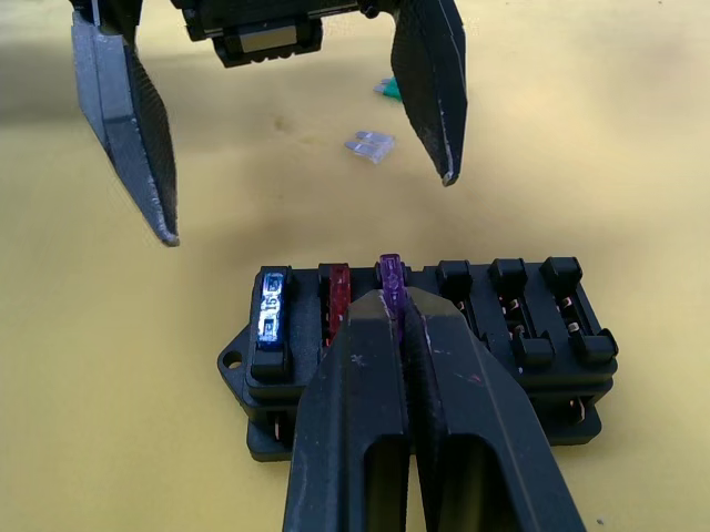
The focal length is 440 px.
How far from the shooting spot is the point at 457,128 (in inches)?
4.69

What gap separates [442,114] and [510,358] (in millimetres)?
68

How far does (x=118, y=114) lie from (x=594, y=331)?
13.2 centimetres

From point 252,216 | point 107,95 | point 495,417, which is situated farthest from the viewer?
point 252,216

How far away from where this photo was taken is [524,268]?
12.4cm

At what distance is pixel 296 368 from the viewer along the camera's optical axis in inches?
4.19

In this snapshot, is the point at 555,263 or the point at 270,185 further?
the point at 270,185

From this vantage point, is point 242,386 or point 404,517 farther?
point 242,386

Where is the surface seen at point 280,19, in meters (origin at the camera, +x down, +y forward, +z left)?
(-0.078, 0.137, 0.023)

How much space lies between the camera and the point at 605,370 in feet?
0.348

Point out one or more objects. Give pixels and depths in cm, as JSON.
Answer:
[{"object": "pale grey fuse", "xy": [369, 145], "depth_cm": 19.1}, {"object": "purple fuse", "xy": [388, 270], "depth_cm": 11.0}, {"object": "green fuse", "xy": [386, 89], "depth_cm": 21.1}]

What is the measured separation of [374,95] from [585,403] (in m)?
0.163

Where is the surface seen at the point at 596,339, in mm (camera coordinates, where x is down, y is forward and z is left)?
(19, 107, -61)

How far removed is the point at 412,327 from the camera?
83mm

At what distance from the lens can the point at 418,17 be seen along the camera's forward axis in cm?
12.3

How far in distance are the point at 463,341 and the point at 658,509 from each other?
8.2cm

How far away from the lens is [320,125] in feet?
0.652

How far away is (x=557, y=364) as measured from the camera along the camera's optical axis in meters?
0.108
